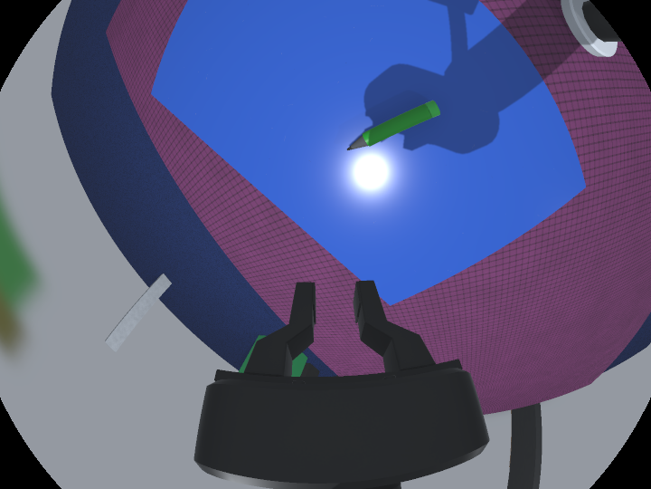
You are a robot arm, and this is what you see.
**Looking at this photo, is the marker at (397, 125) farther from the camera than pixel (430, 193)? Return a boolean.**
False

**Is it pixel (425, 341) or pixel (502, 298) that's closer to the camera? Reply in plain English.**
Pretty sure it's pixel (502, 298).

**What's the depth to pixel (411, 189) (metres)? Reply in plain English.**
Roughly 0.246 m from the viewpoint.

**How far off is the marker at (397, 125) from pixel (504, 148) (metres)? Reply in plain English.**
Approximately 0.129 m.

**Distance of pixel (472, 313) from the lens (metres)? Reply in plain English.**
The camera is 0.331 m from pixel (472, 313).

